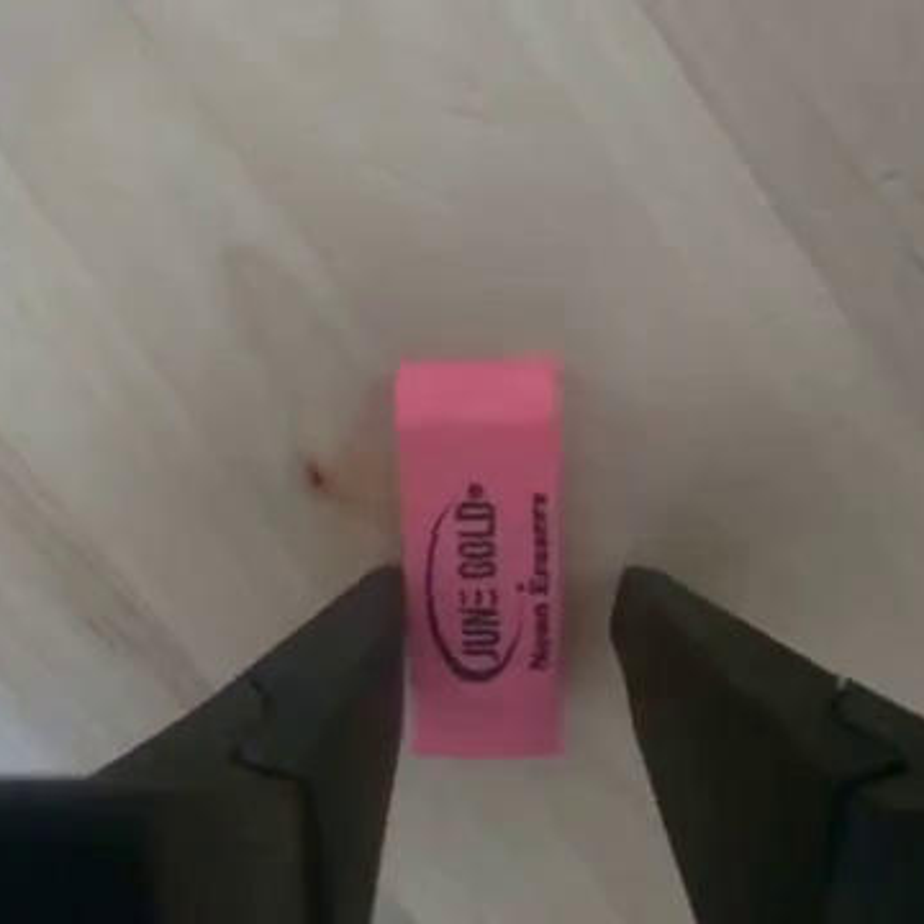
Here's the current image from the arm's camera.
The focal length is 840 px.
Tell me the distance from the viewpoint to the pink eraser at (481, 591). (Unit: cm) About 9.0 centimetres from the camera.
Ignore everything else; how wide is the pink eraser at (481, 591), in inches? 0.7 inches or so.
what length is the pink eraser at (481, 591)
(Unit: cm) It's about 4.4 centimetres long.
